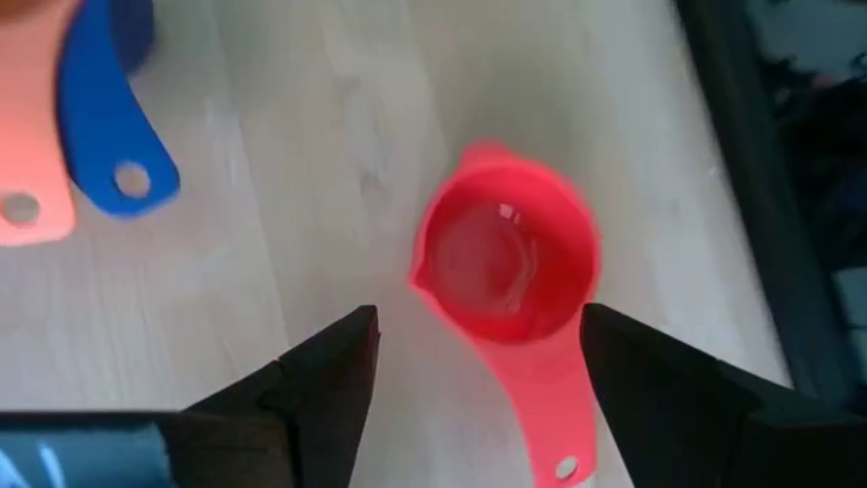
Question: If this image were projected onto a thin screen and watched from in front of the screen, would the blue handle located at <106, 130> appear to the left or right of the red cup located at <504, 277>?
Answer: Left

Question: If the robot pushed the red cup located at <504, 277> sideways toward the blue handle located at <106, 130>, would it push to the left or right, as seen by the camera?
Answer: Left

